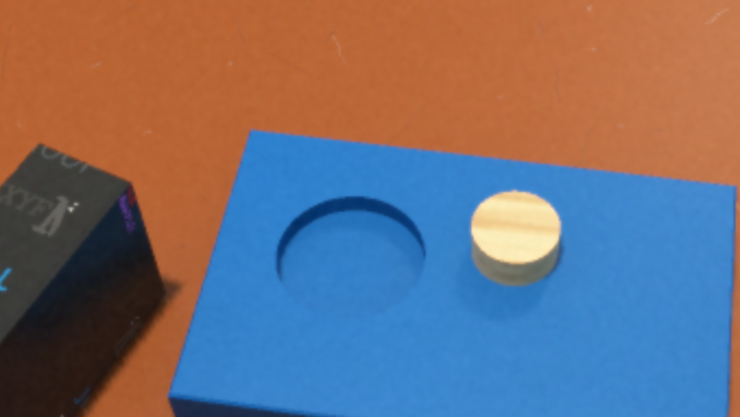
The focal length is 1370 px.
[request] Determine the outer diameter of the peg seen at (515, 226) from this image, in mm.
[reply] 16 mm.
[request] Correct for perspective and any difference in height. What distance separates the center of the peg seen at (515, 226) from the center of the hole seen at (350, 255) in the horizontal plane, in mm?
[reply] 30 mm.
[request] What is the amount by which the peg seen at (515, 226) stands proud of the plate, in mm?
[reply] 7 mm.
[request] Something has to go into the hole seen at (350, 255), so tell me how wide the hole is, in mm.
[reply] 28 mm.
